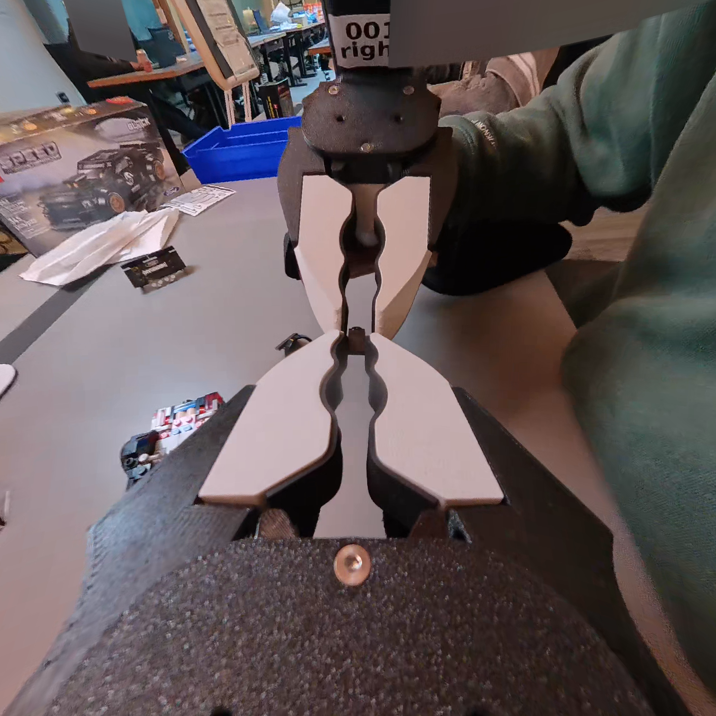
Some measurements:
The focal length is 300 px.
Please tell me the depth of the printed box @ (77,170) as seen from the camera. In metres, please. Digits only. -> 0.452
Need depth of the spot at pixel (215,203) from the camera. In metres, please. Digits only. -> 0.543
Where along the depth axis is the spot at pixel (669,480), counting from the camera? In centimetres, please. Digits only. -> 13.9
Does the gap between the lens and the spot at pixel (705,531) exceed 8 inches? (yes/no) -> no
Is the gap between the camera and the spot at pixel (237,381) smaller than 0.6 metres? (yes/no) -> yes
